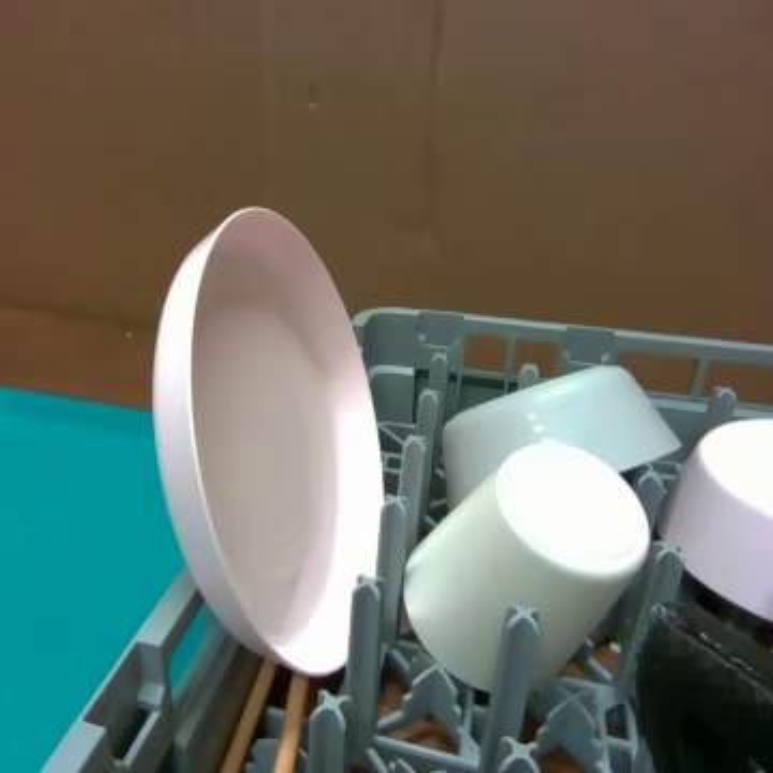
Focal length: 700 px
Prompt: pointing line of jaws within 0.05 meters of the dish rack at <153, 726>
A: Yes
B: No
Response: B

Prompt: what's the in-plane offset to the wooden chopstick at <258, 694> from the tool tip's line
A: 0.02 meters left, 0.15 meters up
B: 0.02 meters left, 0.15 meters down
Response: B

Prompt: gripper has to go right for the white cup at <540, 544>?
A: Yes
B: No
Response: A

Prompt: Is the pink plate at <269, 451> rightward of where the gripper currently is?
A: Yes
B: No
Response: B

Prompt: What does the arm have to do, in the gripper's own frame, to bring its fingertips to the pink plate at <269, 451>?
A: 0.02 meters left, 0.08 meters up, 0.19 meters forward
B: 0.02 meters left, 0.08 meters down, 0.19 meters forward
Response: B

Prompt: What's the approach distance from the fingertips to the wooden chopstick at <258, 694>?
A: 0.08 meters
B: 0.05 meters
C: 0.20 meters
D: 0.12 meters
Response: D

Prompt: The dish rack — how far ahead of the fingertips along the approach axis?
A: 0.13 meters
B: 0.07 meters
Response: B

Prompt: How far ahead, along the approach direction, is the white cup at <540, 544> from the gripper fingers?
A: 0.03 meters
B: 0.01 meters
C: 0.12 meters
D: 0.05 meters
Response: C

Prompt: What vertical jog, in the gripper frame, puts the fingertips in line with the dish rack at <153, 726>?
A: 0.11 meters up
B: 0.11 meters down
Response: B

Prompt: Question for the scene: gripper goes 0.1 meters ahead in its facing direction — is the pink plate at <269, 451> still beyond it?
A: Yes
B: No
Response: A

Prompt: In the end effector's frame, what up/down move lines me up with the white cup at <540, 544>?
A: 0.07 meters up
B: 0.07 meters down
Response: B

